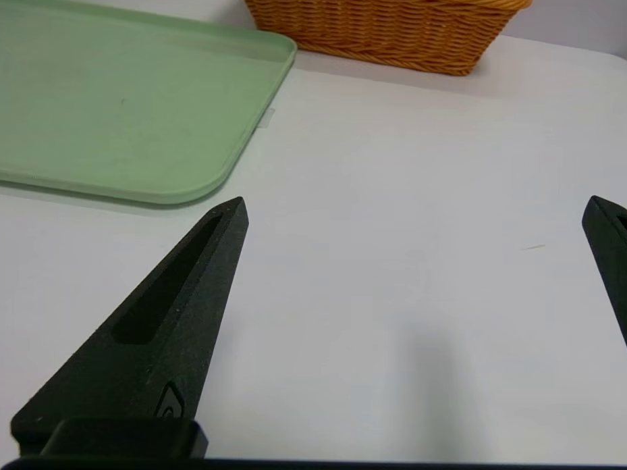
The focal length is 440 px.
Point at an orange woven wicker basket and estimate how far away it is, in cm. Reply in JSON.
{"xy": [386, 24], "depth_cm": 41.0}
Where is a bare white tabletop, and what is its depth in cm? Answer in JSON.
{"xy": [413, 186], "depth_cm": 30.6}
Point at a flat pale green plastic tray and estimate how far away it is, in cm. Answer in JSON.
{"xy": [89, 105], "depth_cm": 31.9}
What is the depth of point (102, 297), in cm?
20.8
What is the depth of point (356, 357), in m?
0.20
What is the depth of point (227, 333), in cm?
20.3
